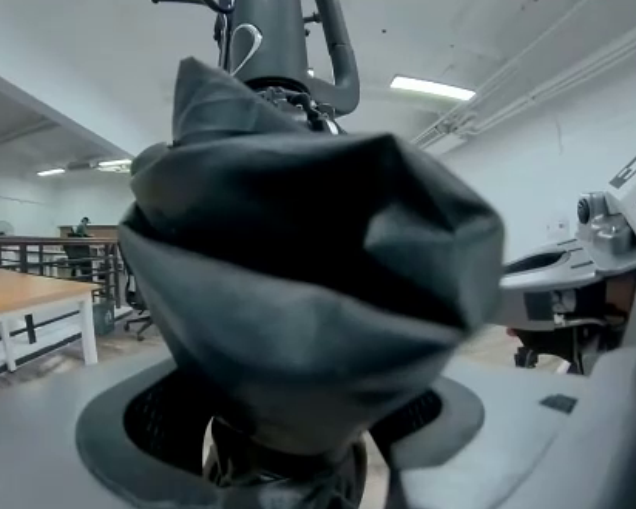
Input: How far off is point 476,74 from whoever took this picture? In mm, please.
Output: around 3010 millimeters
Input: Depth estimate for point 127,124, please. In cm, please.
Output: around 230.1 centimeters
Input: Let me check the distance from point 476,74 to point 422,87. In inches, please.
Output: around 63.9 inches
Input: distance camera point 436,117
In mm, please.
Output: around 4116 millimeters
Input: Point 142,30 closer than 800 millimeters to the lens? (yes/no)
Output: no
